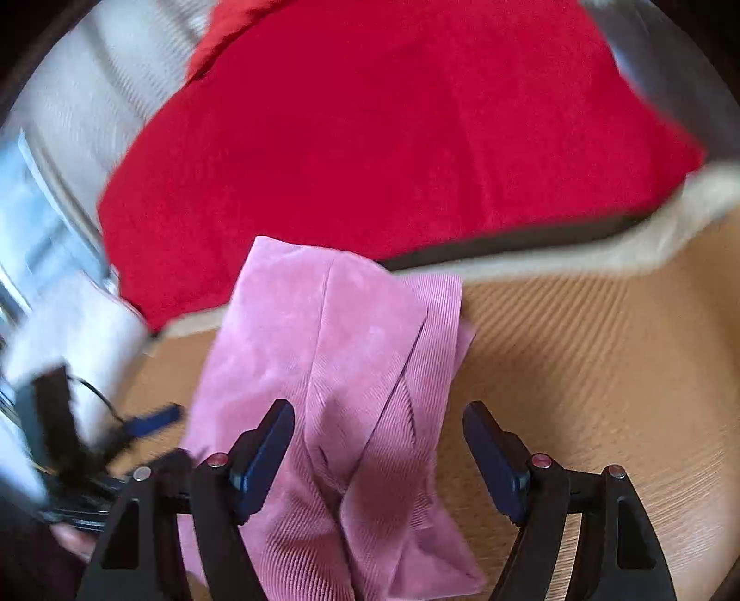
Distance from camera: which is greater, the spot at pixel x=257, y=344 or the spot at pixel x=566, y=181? the spot at pixel x=566, y=181
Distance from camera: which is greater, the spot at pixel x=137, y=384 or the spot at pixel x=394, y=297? the spot at pixel x=137, y=384
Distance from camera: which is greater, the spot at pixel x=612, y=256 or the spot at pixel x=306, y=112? the spot at pixel x=306, y=112
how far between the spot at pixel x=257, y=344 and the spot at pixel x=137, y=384 44.0 centimetres
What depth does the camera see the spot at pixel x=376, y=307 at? 20.8 centimetres
